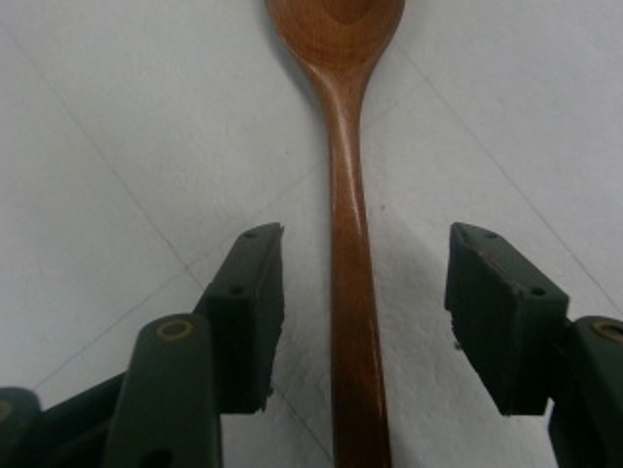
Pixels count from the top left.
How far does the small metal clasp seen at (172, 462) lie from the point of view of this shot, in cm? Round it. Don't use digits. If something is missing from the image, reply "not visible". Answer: not visible
How far is the spot at (86, 287) from me, looking through this camera, in cm? Round it. Don't use digits. Answer: thirteen centimetres
Now determine: the spot at (520, 379) or the wooden spoon seen at (351, 195), which is farther from the camera? If something is missing from the image, reply "not visible". Answer: the wooden spoon seen at (351, 195)
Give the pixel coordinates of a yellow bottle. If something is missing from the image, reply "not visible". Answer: not visible
In this photo, does the spot at (316, 355) lie less than 20 centimetres from the point the shot was taken from? Answer: yep
